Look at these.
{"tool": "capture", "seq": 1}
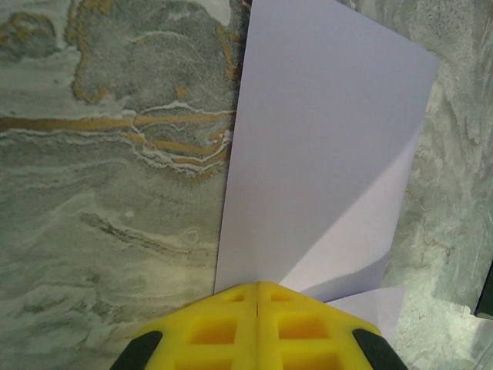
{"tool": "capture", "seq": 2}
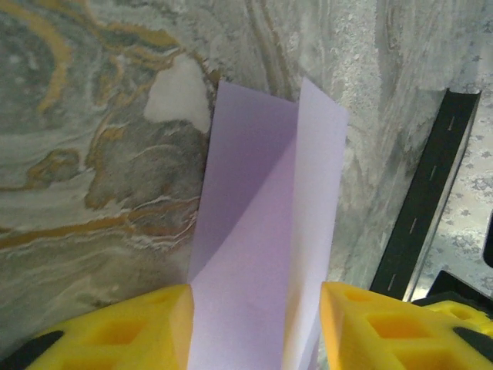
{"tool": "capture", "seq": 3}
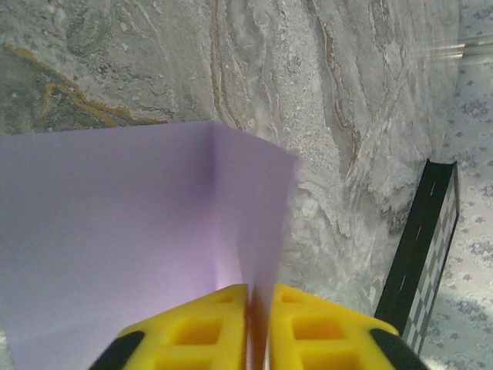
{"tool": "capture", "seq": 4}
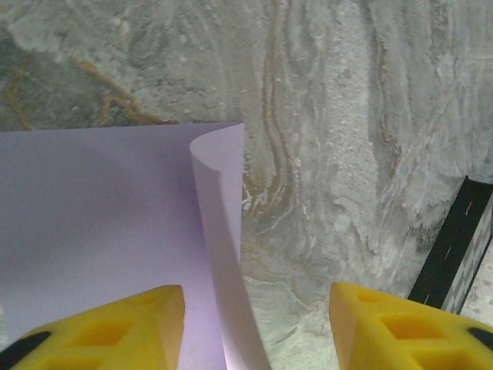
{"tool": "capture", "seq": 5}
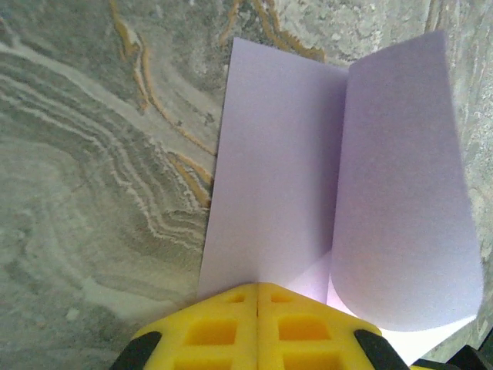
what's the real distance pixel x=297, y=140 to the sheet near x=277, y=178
1 centimetre
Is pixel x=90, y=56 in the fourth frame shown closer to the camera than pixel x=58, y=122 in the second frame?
no
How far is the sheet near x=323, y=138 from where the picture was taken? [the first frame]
10 centimetres
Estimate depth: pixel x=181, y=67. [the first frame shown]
6 centimetres
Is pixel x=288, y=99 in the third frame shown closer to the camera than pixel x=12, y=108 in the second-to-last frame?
no
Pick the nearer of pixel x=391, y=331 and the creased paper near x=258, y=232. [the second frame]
pixel x=391, y=331
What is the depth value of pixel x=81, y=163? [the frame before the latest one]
10 centimetres
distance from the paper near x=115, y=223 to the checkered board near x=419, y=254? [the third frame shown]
44 centimetres
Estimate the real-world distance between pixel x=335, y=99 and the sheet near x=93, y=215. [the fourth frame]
15 centimetres
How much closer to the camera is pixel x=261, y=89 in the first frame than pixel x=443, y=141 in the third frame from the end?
50 centimetres
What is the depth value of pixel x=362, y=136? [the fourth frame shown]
22 centimetres
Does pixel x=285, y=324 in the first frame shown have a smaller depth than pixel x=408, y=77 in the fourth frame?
yes
